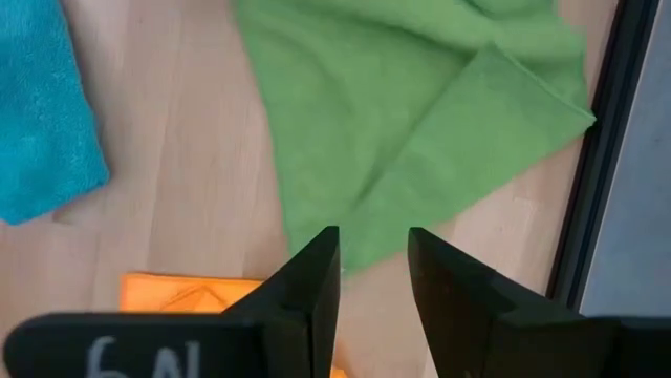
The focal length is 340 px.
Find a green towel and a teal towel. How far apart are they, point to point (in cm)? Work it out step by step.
Green towel: at (425, 93), depth ~ 29.9 cm
Teal towel: at (52, 162), depth ~ 28.2 cm
Difference across the image ~ 32.3 cm
Depth difference = 29.9 - 28.2 = 1.7 cm
Straight-line distance = sqrt(difference across the image**2 + depth difference**2) = sqrt(32.3**2 + 1.7**2) = 32.3 cm
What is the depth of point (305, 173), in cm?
30.6
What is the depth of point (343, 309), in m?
0.32
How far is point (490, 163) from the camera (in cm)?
29.8
